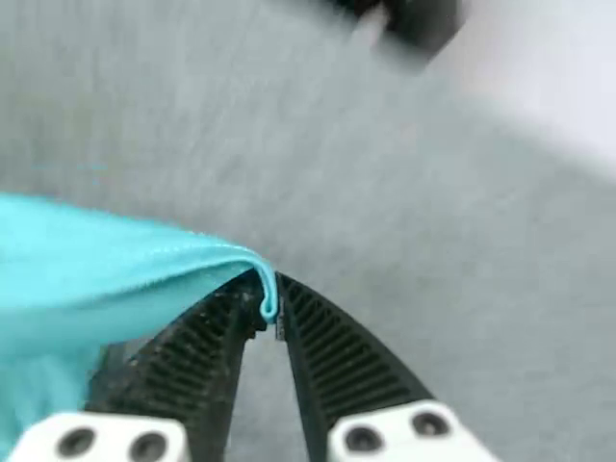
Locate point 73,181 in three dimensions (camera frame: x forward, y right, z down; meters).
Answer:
(0.248, -0.129, -0.025)

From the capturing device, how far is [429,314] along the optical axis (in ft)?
0.987

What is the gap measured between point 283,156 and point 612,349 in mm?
297

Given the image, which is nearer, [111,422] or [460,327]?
[111,422]

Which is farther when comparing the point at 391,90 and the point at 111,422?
the point at 391,90

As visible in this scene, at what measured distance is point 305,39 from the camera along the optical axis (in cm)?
33.9

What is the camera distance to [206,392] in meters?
0.088

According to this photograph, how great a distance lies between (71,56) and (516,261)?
1.127ft

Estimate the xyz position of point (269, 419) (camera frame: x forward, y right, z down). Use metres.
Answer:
(0.241, -0.018, 0.107)

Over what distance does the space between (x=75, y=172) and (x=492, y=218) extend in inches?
11.69

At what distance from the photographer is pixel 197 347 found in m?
0.100

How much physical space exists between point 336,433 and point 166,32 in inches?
11.66

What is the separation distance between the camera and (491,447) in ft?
0.920

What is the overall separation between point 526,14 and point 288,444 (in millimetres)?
674

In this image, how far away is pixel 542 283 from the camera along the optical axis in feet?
1.119

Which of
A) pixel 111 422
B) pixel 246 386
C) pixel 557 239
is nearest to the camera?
pixel 111 422

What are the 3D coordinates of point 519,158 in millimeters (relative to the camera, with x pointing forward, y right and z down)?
(377, 186, -57)

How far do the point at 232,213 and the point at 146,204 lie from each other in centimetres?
5.1

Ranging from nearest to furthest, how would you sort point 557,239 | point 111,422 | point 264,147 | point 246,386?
point 111,422 → point 246,386 → point 264,147 → point 557,239

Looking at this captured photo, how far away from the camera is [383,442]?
0.075 metres

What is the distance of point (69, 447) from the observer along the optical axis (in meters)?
0.072

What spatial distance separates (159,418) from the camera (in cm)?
8.1
